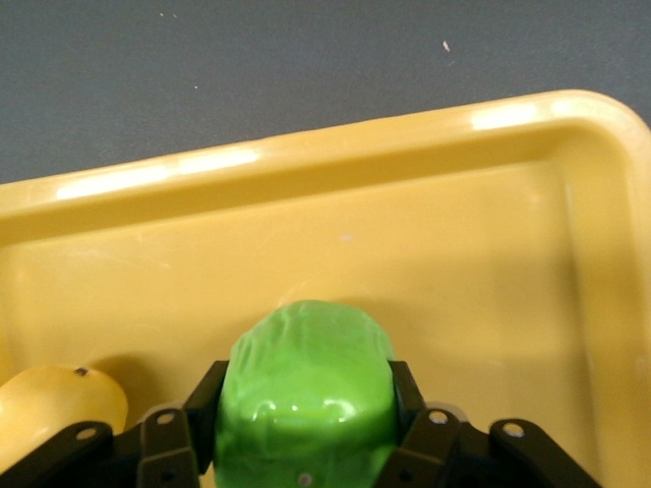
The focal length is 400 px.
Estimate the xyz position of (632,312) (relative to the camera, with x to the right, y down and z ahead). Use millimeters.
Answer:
(127, 28, 163)

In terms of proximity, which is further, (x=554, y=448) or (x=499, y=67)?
(x=499, y=67)

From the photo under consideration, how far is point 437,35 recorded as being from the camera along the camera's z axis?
0.18 m

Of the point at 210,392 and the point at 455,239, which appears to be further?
the point at 455,239

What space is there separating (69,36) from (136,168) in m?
0.08

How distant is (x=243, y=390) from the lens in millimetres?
127

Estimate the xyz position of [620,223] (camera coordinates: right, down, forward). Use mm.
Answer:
(121, -9, 161)

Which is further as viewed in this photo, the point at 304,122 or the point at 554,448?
the point at 304,122

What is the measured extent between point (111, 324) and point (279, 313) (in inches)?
3.76

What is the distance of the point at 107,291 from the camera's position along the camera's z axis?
7.58 inches

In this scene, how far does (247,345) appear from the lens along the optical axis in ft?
0.47

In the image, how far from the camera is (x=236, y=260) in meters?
0.19

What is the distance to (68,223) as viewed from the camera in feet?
0.61

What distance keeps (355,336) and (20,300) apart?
0.17 m

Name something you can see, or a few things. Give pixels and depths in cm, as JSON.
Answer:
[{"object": "apple", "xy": [305, 391], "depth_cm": 12.4}]

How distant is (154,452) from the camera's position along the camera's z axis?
0.308 feet

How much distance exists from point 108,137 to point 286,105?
8.8cm

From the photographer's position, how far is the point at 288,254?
0.19 m
